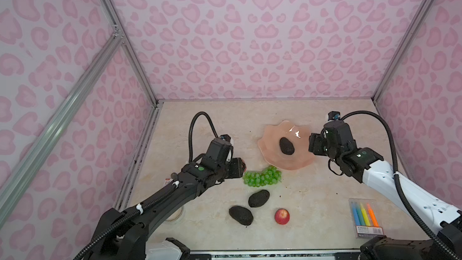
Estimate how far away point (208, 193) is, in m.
0.913
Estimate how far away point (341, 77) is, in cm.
116.8
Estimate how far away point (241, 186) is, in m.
0.927
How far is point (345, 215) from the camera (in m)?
0.853
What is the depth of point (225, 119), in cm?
115.8
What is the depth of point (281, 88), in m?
1.222
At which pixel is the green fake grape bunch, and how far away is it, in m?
(270, 175), 0.911 m
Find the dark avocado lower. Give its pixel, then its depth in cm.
(243, 216), 80.7 cm
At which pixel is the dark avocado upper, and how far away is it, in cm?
(257, 199), 84.9 cm
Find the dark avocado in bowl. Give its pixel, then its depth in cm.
(286, 145), 99.9 cm
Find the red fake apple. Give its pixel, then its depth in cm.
(282, 216), 81.2 cm
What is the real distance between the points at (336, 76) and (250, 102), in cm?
45.4
